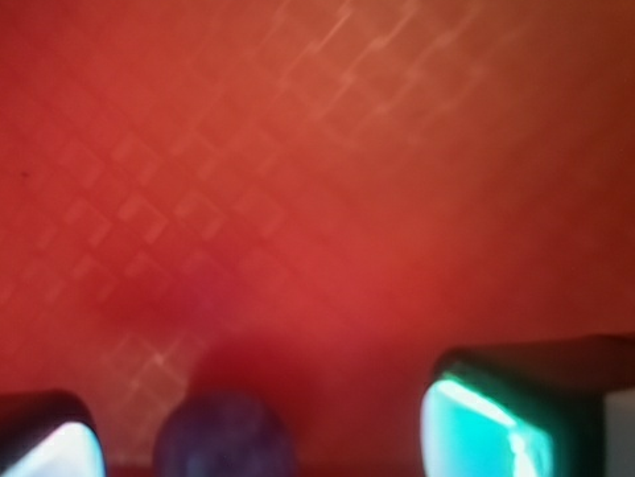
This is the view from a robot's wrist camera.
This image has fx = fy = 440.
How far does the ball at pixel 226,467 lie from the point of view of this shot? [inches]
2.6
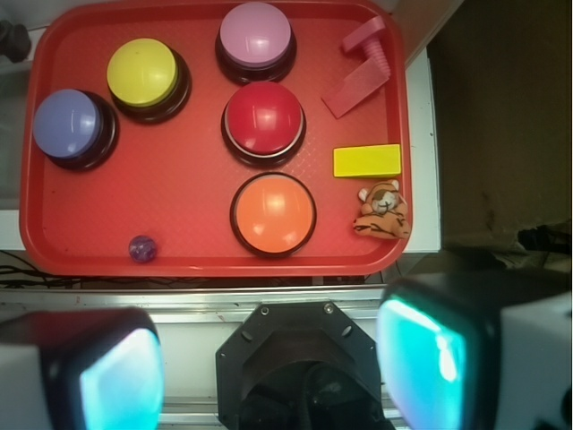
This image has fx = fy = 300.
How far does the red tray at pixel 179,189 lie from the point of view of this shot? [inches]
12.0
